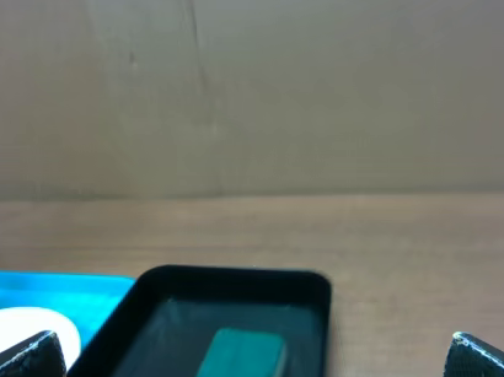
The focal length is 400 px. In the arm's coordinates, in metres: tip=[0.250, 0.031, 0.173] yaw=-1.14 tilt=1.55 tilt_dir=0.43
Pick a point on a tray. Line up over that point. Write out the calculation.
Tray: at (130, 375)
Where the gripper would land: below the picture
Error right in the picture ≈ -0.119 m
Error up in the picture ≈ 0.163 m
Picture right, in the arm's axes = (cos(yaw), sin(yaw)) = (cos(-1.14), sin(-1.14)) = (0.418, -0.909)
Picture up, in the arm's axes = (-sin(yaw), cos(yaw)) = (0.909, 0.418)
Move = error right × picture right + error up × picture up = -0.119 × (0.418, -0.909) + 0.163 × (0.909, 0.418) = (0.098, 0.176) m
New position = tip + move = (0.250, 0.031) + (0.098, 0.176) = (0.348, 0.207) m
Distance to move = √(0.098² + 0.176²) = 0.201 m
Lined up before moving (within 0.02 m)? 0.201 ≥ 0.02, so no
